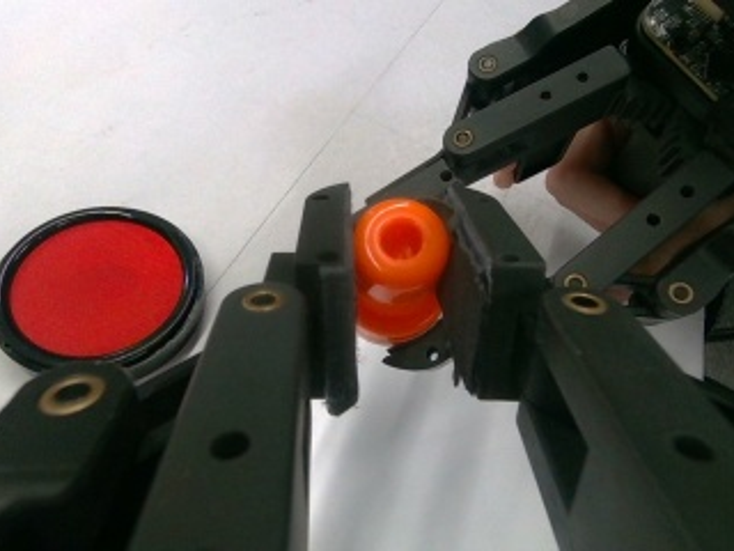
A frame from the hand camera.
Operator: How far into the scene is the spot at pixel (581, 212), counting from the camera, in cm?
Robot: About 17.6 cm
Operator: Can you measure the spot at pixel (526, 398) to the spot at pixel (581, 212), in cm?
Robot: About 11.5 cm
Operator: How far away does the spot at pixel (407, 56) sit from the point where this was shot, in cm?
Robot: About 30.4 cm
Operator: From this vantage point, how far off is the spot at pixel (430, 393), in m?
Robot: About 0.186 m
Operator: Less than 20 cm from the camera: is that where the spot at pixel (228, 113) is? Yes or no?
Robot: No
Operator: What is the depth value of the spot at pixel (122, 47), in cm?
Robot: About 25.8 cm
